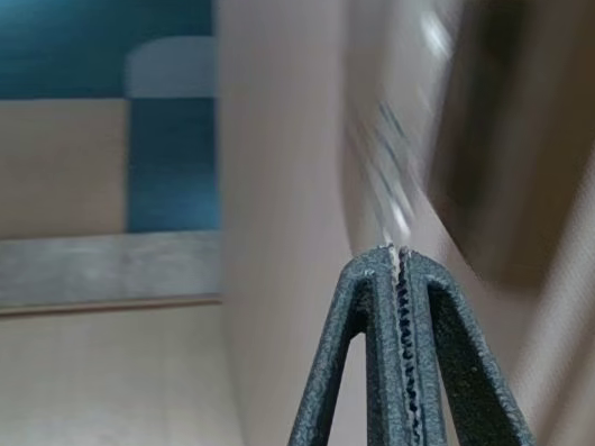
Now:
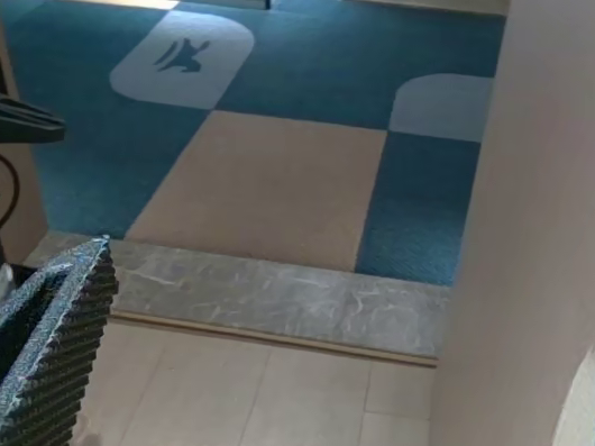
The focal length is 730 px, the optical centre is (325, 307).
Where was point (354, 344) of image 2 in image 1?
[140, 297]
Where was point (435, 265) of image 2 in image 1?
[200, 213]
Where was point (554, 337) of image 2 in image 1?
[299, 205]
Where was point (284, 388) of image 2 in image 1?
[82, 351]
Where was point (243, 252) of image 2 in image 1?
[7, 235]
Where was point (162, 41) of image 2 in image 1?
out of view
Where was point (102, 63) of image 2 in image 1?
out of view
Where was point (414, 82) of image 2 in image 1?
[142, 48]
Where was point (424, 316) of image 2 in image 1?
[200, 259]
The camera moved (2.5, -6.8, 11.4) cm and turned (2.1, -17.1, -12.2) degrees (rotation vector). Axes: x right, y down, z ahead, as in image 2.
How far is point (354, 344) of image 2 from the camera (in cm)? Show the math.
Match in image 1: (140, 297)
Lens distortion: small
With the camera's turn undone = (140, 297) rotated by (-2.1, 17.1, 12.2) degrees = (363, 309)
Shift in y = 309 - 344 = -35 px
Pixels from centre = 309 - 307 = 2 px
Depth = (focal length · move down - pixels from centre · move ahead) / shift = (730 · (-6.8) - 2 · 11.4) / (-35) = (-4964 - 22.8) / (-35) = -4986.8 / (-35) = 142.5 cm
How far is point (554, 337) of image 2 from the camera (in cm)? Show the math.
Match in image 1: (299, 205)
Lens distortion: small
With the camera's turn undone = (299, 205) rotated by (-2.1, 17.1, 12.2) degrees = (540, 249)
Shift in y = 249 - 337 = -88 px
Pixels from centre = 249 - 307 = -58 px
Depth = (focal length · move down - pixels from centre · move ahead) / shift = (730 · (-6.8) - (-58) · 11.4) / (-88) = (-4964 - (-661.2)) / (-88) = -4302.8 / (-88) = 48.9 cm
